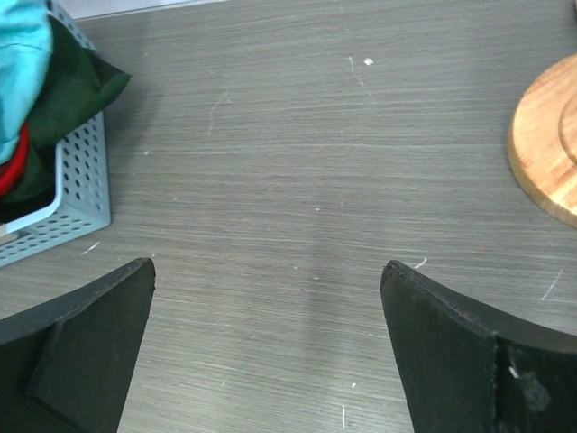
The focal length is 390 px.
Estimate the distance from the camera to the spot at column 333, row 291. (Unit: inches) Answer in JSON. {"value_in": 13.3}
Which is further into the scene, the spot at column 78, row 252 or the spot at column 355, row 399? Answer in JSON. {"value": "spot at column 78, row 252"}
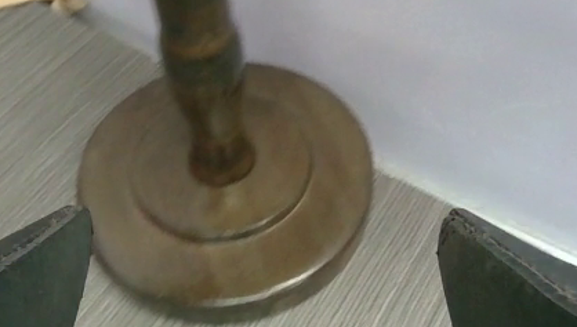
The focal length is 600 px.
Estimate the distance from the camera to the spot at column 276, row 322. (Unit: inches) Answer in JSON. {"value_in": 11.0}
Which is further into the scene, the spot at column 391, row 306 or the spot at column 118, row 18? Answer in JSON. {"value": "spot at column 118, row 18"}
